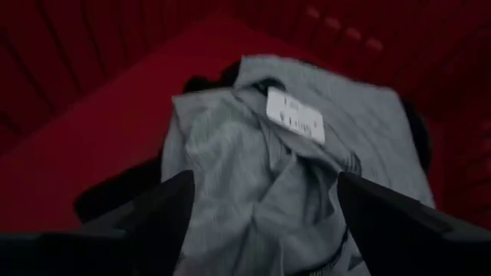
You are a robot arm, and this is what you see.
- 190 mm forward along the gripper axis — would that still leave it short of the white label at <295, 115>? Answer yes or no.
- no
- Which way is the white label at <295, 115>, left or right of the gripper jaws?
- right
